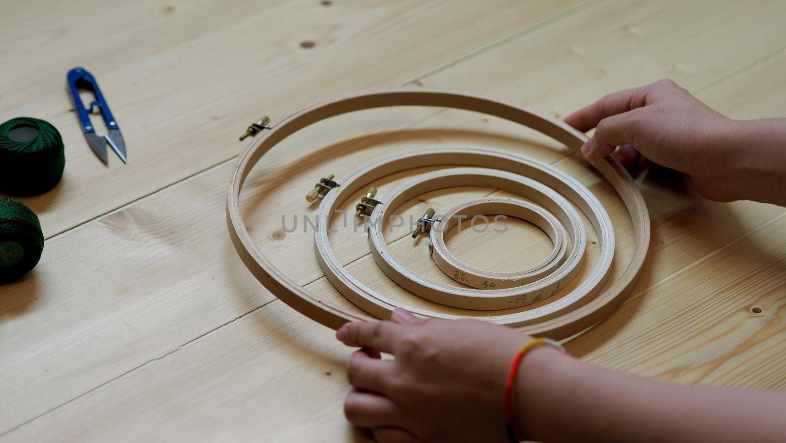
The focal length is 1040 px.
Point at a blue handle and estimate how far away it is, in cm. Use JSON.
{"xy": [99, 102], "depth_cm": 67.6}
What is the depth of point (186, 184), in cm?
63.3
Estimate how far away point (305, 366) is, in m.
0.545
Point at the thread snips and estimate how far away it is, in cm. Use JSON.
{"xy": [86, 112], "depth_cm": 66.7}
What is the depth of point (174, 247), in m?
0.597
